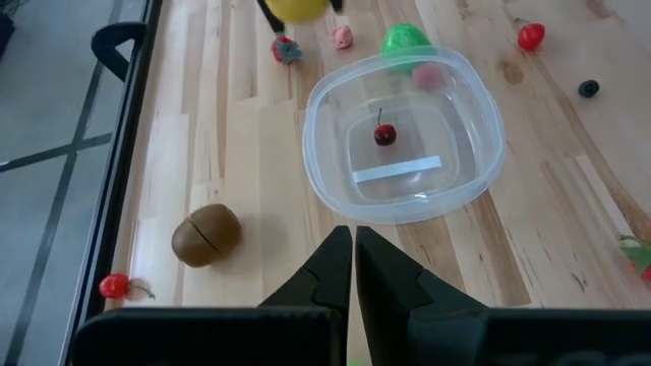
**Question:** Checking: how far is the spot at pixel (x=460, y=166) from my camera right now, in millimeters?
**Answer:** 318 millimeters.

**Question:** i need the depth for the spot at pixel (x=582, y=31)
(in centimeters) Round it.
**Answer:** 35 centimeters.

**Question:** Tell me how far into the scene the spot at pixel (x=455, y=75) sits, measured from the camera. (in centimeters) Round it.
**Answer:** 36 centimeters.

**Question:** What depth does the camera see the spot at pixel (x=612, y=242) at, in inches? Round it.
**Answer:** 10 inches.

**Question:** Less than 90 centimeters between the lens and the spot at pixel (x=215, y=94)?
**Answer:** Yes.

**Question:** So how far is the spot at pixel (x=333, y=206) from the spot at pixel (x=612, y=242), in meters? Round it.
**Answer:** 0.23 meters.

